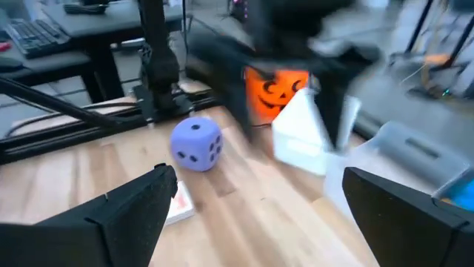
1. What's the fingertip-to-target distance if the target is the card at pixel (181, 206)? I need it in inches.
12.5 in
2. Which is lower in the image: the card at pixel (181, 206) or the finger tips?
the card at pixel (181, 206)
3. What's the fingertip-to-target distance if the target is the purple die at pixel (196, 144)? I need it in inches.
13.3 in
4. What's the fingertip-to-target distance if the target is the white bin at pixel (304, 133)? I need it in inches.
13.8 in
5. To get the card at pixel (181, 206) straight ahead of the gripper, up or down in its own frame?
down
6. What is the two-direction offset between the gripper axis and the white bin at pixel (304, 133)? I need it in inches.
right 4.4 in; down 3.9 in
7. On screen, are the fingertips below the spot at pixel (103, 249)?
no
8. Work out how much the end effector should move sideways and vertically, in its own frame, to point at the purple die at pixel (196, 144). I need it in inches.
left 3.3 in; down 4.6 in
